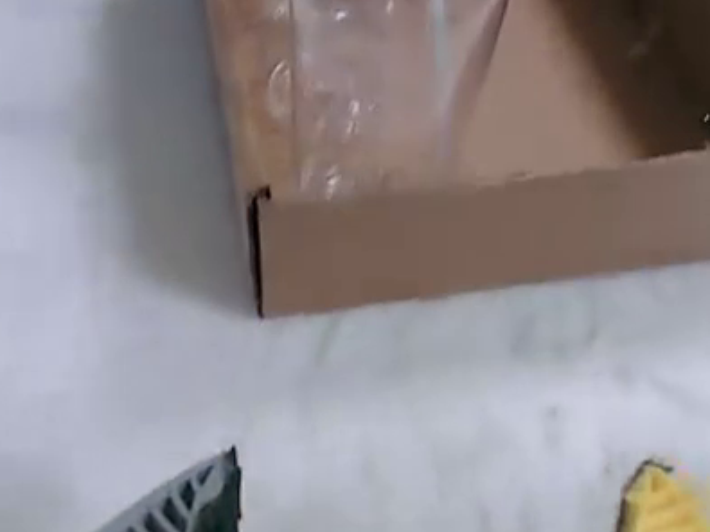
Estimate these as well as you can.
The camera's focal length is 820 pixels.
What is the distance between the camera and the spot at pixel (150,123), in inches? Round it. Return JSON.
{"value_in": 10}
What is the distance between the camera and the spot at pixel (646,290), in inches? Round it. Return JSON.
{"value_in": 9}
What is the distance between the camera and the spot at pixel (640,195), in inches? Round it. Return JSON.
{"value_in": 8}
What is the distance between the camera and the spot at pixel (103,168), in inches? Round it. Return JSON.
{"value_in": 10}
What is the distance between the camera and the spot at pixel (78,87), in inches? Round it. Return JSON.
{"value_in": 10}
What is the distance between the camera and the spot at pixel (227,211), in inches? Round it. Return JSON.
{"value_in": 9}
